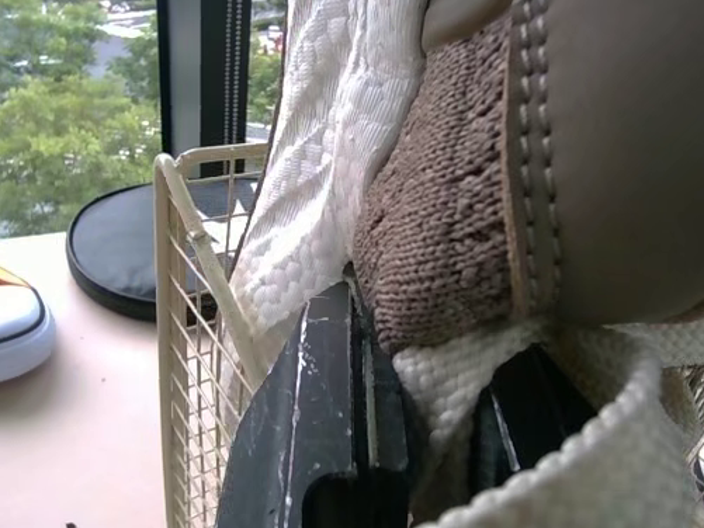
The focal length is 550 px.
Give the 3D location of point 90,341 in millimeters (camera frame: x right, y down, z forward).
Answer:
(-179, 53, 376)

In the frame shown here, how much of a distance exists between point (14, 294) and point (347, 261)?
1.100ft

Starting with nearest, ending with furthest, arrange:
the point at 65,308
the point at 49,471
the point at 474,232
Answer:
the point at 474,232 → the point at 49,471 → the point at 65,308

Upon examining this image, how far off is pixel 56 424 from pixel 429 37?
0.328m

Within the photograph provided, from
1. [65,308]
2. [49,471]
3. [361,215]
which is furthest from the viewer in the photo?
[65,308]

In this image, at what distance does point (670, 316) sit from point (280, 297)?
6.7 centimetres

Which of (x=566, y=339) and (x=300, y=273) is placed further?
(x=300, y=273)

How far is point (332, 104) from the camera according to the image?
0.341 ft

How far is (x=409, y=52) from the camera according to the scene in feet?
0.256

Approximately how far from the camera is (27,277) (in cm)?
42.3

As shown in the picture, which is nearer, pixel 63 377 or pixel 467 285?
pixel 467 285

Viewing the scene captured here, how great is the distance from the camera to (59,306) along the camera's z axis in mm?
401

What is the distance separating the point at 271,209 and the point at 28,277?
1.278ft

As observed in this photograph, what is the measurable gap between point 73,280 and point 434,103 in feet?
1.396

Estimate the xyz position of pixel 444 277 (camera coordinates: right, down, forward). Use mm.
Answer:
(11, 1, 62)

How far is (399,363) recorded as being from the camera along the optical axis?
0.223 feet

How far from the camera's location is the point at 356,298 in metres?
0.083

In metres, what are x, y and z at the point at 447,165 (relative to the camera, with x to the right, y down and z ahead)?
(0.011, -0.012, 0.064)

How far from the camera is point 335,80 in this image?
0.338 feet

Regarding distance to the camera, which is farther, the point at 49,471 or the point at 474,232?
the point at 49,471

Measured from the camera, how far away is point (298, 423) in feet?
0.197

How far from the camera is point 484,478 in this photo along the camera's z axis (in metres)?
0.062
